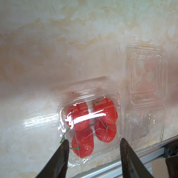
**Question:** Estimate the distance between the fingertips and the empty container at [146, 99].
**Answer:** about 192 mm

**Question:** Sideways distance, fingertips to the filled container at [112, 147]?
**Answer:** right by 44 mm

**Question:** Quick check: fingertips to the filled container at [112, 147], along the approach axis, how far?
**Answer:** about 81 mm

